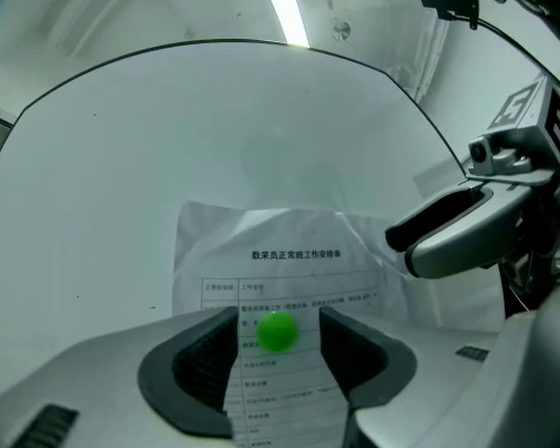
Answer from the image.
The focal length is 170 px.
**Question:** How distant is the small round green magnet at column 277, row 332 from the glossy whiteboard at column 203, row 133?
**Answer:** around 19.7 centimetres

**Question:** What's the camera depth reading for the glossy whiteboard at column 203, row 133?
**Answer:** around 15.6 centimetres

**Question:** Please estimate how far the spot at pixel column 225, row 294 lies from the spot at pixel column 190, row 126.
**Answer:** around 17.4 centimetres

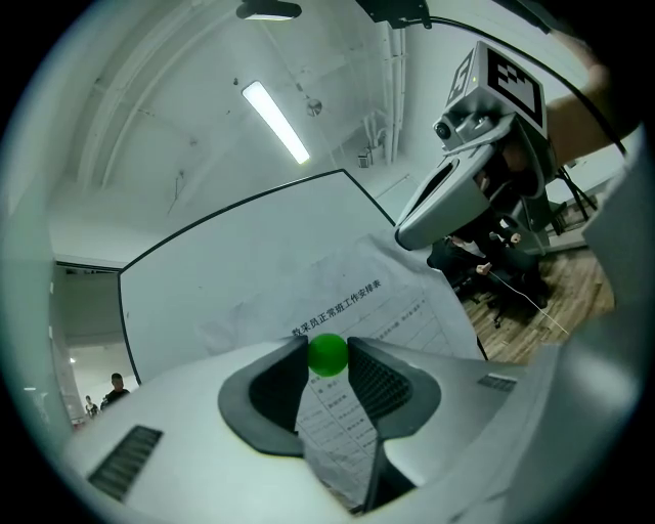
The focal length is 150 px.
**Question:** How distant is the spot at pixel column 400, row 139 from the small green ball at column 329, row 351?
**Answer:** around 378.5 centimetres

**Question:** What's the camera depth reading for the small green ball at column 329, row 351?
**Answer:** around 10.4 centimetres

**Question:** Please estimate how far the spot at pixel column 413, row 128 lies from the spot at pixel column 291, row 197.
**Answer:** around 304.8 centimetres

